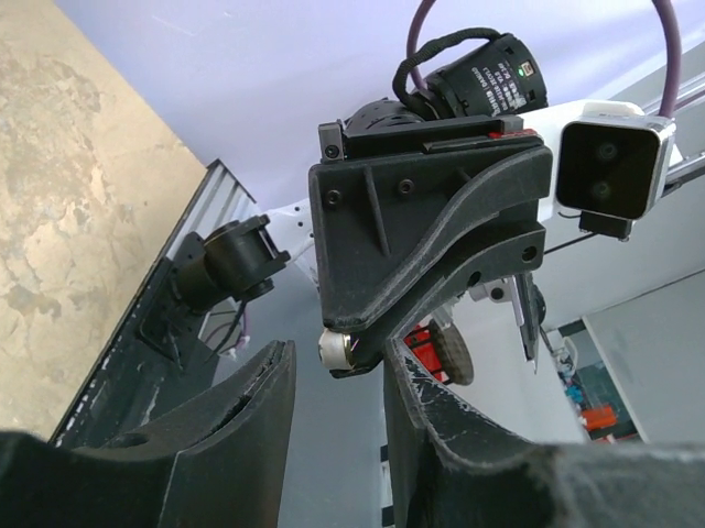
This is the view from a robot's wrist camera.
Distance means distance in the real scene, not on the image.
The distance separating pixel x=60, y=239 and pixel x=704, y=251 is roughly 319.0 cm.
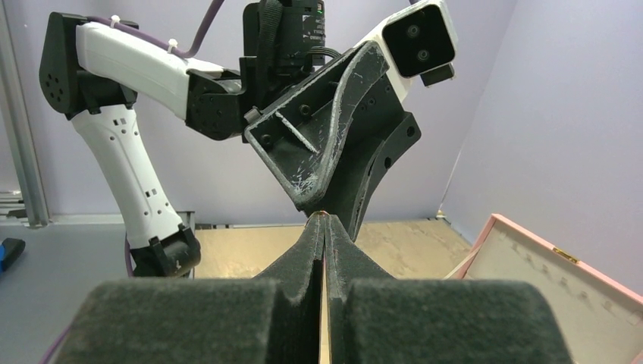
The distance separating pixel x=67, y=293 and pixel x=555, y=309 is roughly 74.7 cm.
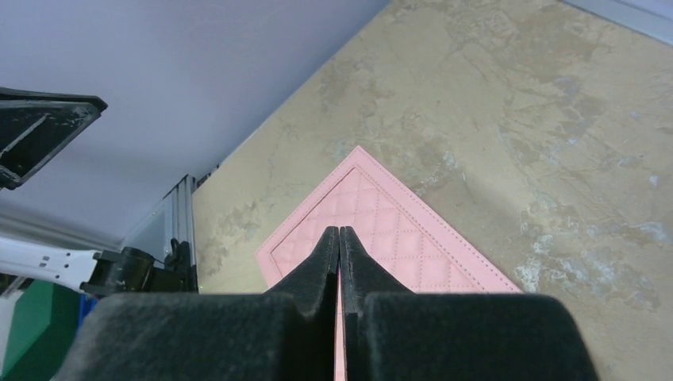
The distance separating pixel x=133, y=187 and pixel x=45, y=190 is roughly 16.3 cm.
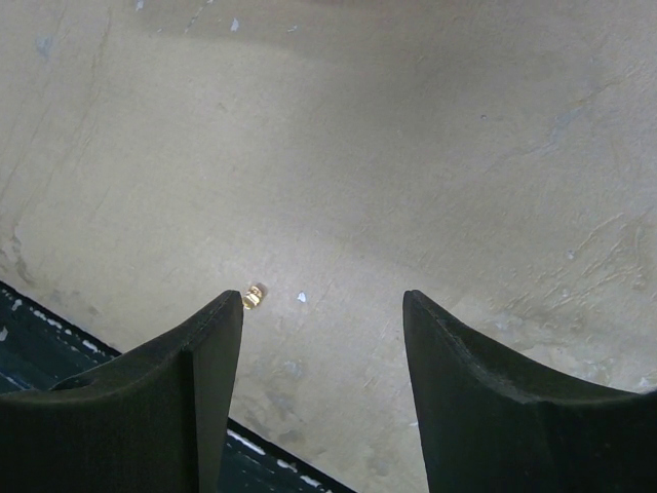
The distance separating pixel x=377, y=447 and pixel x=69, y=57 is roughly 32.4 cm.
